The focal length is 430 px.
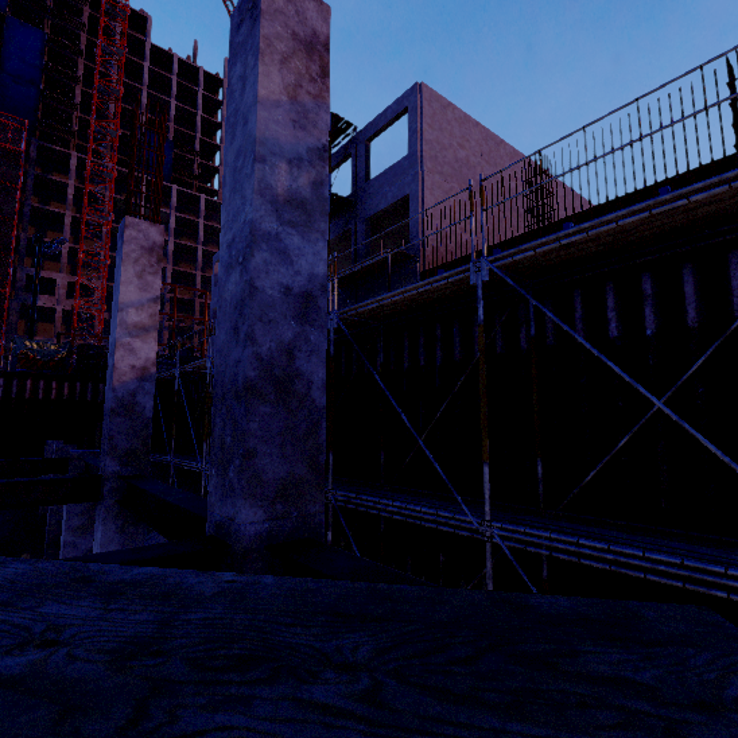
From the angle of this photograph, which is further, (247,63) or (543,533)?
(543,533)

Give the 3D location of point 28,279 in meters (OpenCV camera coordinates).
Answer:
(-42.19, -11.14, 53.05)

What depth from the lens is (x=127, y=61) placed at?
64200 mm

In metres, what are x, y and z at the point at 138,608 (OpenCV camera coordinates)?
(-0.92, 0.95, 1.71)

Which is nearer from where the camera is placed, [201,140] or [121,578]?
[121,578]

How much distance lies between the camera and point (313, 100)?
10.9 ft

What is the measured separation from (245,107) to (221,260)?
1123 millimetres

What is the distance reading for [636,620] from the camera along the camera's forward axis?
5.31 feet

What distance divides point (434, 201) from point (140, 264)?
44.8 feet

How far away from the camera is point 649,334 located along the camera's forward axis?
6.25m

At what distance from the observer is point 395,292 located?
8165 millimetres

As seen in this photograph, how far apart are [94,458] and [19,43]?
7123cm

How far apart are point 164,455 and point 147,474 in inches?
624

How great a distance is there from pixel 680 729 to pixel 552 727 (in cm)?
30

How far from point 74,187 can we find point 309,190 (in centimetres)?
6697

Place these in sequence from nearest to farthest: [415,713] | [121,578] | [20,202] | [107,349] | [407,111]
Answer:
1. [415,713]
2. [121,578]
3. [407,111]
4. [107,349]
5. [20,202]

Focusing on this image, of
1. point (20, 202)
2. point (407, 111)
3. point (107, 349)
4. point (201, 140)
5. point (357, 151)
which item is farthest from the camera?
point (201, 140)

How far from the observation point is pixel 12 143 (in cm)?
5205

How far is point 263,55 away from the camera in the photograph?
3069mm

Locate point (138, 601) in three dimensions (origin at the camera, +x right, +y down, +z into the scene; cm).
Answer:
(-96, 96, 177)

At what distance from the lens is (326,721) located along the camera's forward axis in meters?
1.05

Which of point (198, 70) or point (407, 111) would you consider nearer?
point (407, 111)

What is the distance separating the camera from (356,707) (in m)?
1.11
